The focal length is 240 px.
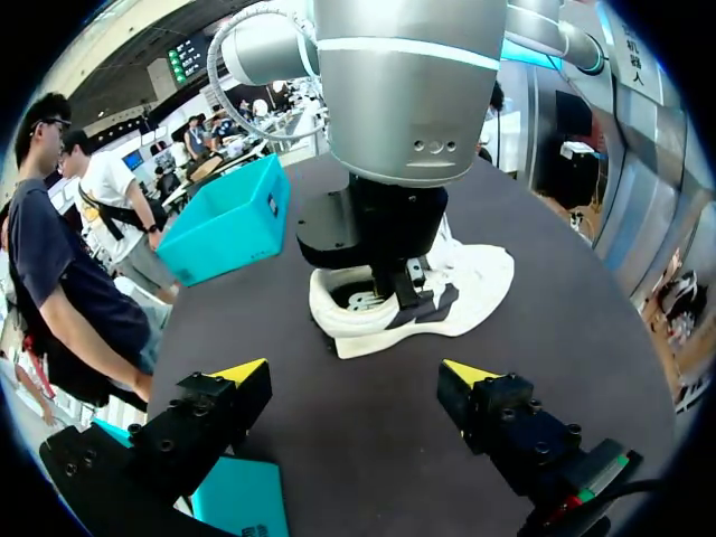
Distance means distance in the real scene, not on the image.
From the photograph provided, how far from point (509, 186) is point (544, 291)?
34.6 cm

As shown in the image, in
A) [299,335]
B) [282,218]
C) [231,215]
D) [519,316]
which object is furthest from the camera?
[282,218]

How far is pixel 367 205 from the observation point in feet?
0.49

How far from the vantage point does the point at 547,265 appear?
31.7cm

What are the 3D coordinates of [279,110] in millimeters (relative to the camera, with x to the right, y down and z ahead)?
(-1682, -3590, 4089)

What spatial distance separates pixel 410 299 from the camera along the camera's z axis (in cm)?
19.7

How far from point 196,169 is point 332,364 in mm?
2274

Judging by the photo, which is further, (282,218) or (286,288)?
(282,218)

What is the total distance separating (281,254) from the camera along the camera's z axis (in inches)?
19.61

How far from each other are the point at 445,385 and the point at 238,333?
377mm

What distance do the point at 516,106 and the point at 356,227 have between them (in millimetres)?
2666

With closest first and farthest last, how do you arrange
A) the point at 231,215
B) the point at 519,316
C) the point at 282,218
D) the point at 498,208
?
the point at 519,316 < the point at 231,215 < the point at 498,208 < the point at 282,218

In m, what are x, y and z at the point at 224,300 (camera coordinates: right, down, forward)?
(-0.278, 0.056, 0.444)

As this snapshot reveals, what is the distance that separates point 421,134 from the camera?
92 millimetres

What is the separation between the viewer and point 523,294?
299 mm

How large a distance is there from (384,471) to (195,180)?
90.61 inches

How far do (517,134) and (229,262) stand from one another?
216.1 cm

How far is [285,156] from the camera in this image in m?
2.27

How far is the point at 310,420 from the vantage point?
255 mm

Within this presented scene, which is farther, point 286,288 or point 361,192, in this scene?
point 286,288

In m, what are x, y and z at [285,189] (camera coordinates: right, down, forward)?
(-0.218, -0.263, 0.684)

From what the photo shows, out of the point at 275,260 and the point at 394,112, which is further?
the point at 275,260

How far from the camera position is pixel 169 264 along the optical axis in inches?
17.72
